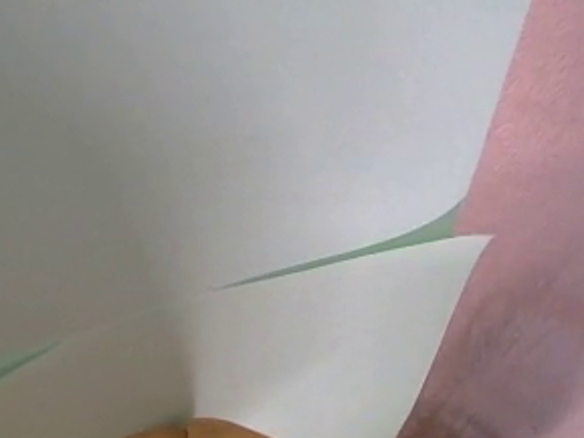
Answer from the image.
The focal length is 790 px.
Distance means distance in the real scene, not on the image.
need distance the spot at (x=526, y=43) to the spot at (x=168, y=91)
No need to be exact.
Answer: The estimated distance from the spot at (x=168, y=91) to the spot at (x=526, y=43) is 6 centimeters.
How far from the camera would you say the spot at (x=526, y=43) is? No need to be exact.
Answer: The distance from the camera to the spot at (x=526, y=43) is 11 centimeters.
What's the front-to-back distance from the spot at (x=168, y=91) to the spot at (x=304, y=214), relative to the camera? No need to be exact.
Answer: Relative to the spot at (x=168, y=91), the spot at (x=304, y=214) is further back by 2 centimeters.
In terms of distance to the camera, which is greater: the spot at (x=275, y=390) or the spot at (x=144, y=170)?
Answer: In terms of distance to the camera, between the spot at (x=275, y=390) and the spot at (x=144, y=170) the larger belongs to the spot at (x=275, y=390).
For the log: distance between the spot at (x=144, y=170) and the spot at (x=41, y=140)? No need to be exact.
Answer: Measured point to point, the spot at (x=144, y=170) and the spot at (x=41, y=140) are 1 centimeter apart.
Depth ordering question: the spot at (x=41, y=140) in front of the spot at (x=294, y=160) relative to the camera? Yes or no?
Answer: yes
